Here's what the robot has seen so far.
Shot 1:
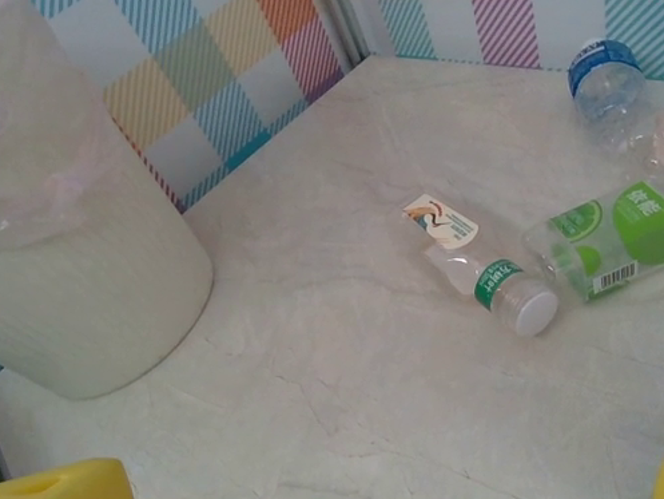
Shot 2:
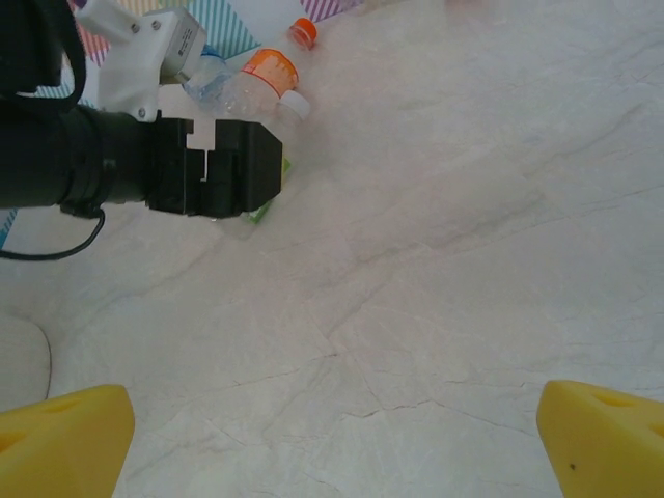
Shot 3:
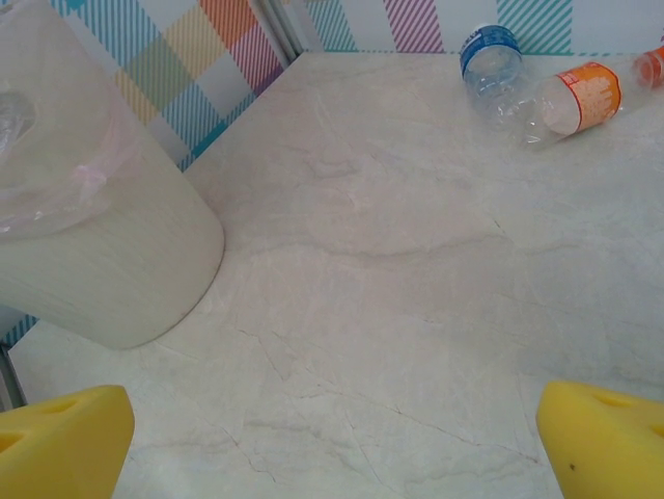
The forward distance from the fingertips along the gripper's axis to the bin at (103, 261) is 278 millimeters.
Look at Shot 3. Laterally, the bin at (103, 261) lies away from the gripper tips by 219 millimeters to the left.
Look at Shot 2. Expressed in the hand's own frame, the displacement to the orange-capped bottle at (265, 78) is 71 millimeters to the left, 45 millimeters up and 410 millimeters forward.
